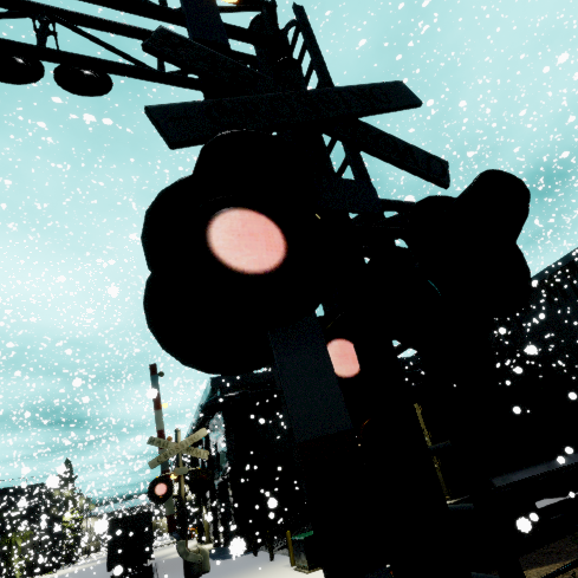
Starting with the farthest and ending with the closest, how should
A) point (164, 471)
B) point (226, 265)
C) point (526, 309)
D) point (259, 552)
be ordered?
1. point (526, 309)
2. point (259, 552)
3. point (164, 471)
4. point (226, 265)

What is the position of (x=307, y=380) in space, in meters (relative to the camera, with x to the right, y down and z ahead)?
(0.08, 0.37, 1.53)

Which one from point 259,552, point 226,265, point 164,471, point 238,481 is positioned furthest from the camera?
point 238,481

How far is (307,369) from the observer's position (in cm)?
155

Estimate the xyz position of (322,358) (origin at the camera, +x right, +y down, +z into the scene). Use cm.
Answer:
(15, 30, 160)

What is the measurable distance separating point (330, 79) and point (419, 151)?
10.6ft

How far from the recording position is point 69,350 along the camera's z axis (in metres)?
11.2

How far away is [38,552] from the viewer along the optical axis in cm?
5537

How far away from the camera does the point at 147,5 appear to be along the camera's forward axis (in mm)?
4570

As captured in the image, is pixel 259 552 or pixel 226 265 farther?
pixel 259 552

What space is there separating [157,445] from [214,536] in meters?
23.4

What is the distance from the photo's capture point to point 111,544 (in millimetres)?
20277

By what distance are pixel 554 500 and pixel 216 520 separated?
82.7 feet

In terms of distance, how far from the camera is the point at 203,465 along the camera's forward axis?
1315 inches

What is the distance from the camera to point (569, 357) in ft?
107

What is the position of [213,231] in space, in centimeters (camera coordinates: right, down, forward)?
(-28, -22, 147)

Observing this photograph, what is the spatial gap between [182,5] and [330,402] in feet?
9.33

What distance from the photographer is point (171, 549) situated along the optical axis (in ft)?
131

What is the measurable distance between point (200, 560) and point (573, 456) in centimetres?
1142

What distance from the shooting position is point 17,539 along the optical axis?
53302mm

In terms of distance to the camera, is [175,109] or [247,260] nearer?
[247,260]

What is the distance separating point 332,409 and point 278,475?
26.3 meters

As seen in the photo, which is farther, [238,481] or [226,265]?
[238,481]
